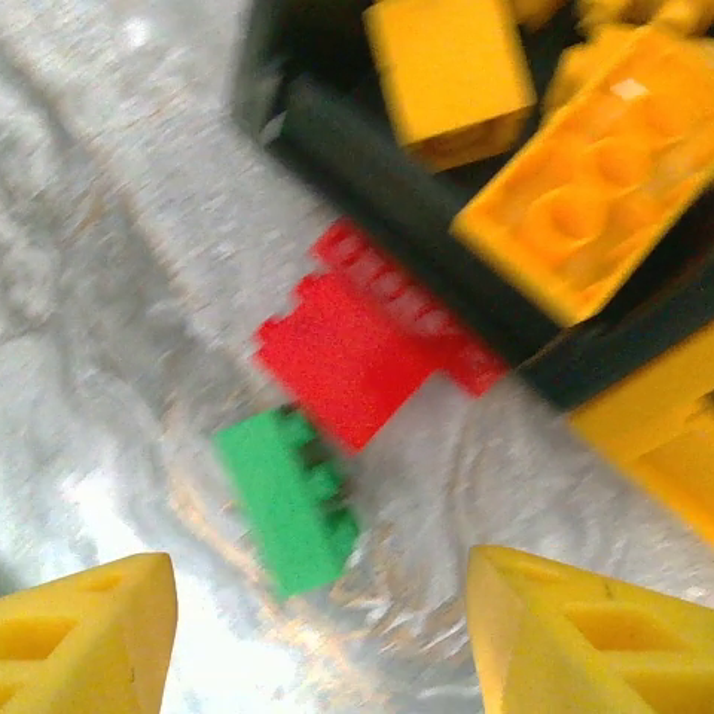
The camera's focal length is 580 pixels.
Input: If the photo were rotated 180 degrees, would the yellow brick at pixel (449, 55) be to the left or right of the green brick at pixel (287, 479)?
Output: left
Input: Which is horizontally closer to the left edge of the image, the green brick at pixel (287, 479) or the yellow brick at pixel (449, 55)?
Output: the green brick
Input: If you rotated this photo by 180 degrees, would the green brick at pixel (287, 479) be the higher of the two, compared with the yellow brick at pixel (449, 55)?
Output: yes
